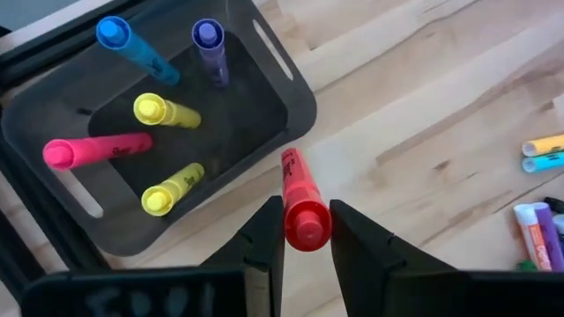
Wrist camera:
Q: From the camera, how far is the red marker near (300, 198)? [cm] Reply in plain English.
A: 10.1 centimetres or so.
Q: Depth check: is the point at (461, 55) in front of the point at (27, 157) from the camera's point of view? Write 1 for yes and 0 for no.
A: 0
Q: Could you estimate how far the point at (232, 44) is from the camera? [cm] Reply in plain English.
A: About 28.4 centimetres from the camera.
